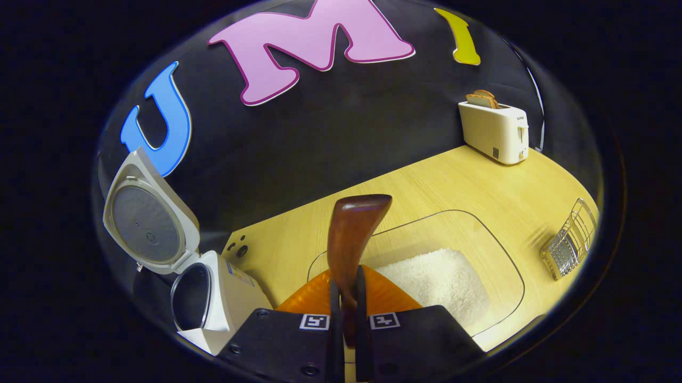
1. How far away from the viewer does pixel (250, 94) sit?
It's roughly 222 mm from the lens.
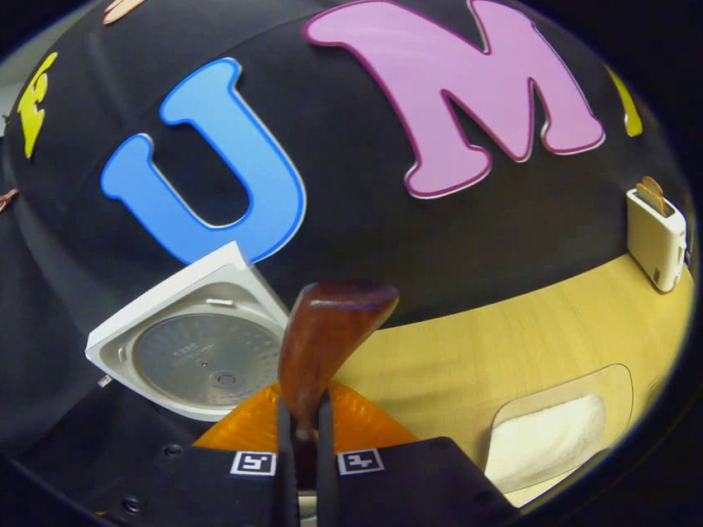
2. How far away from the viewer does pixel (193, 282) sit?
It's roughly 180 mm from the lens.
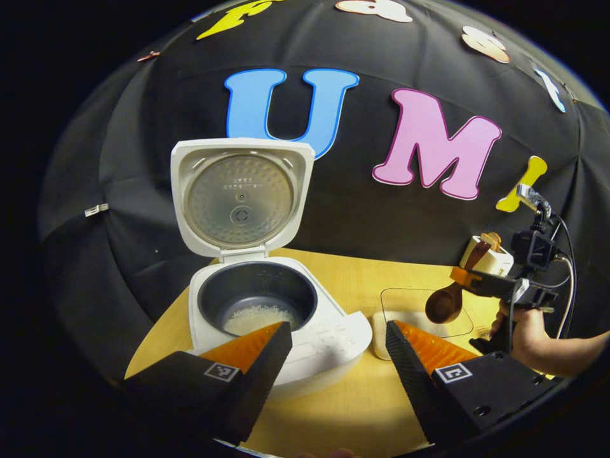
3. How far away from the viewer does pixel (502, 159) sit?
It's roughly 358 mm from the lens.
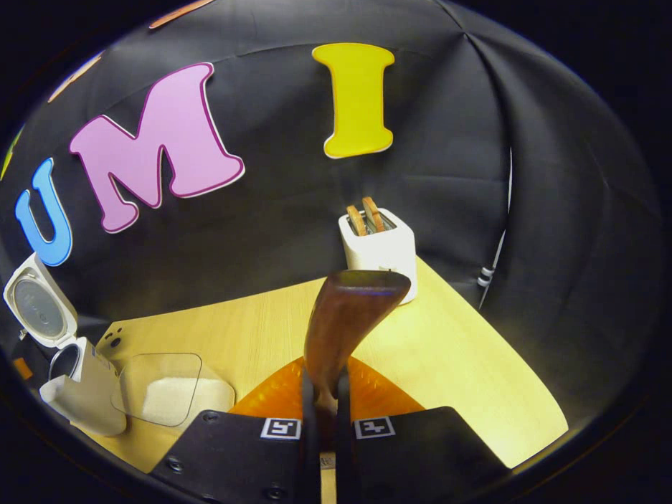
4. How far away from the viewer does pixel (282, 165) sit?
It's roughly 399 mm from the lens.
